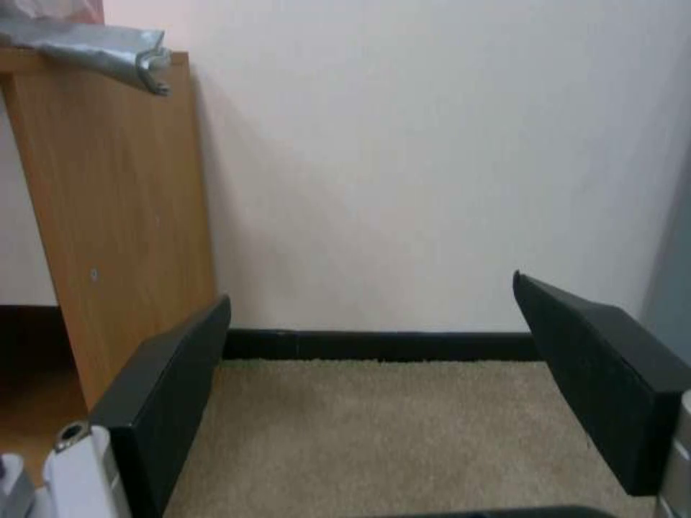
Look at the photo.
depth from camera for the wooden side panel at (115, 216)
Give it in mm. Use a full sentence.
The estimated depth of the wooden side panel at (115, 216) from the camera is 370 millimetres.
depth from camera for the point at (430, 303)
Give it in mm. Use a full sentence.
The estimated depth of the point at (430, 303) from the camera is 683 millimetres.
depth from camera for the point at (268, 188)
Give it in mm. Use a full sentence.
The estimated depth of the point at (268, 188) from the camera is 620 millimetres.
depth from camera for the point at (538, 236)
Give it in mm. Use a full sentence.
The estimated depth of the point at (538, 236) from the camera is 637 millimetres.
